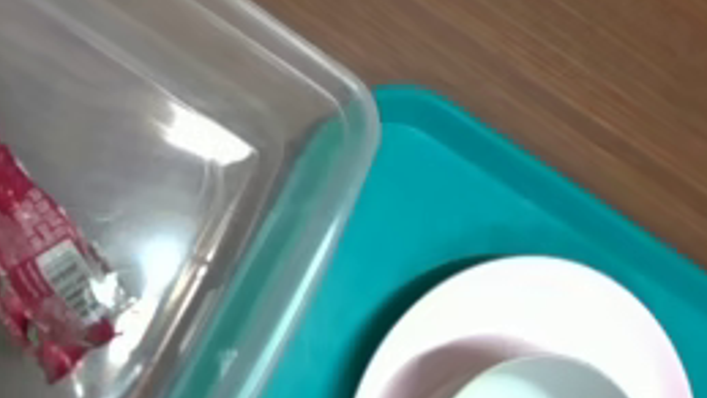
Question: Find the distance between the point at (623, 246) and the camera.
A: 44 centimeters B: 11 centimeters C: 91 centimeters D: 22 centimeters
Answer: A

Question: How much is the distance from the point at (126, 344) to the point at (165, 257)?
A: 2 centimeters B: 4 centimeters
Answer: B

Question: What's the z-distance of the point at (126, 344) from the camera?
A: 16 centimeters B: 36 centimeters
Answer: B

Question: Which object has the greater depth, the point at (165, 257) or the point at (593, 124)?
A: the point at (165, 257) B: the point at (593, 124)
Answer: B

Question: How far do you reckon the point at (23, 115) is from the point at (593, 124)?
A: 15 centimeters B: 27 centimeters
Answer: B

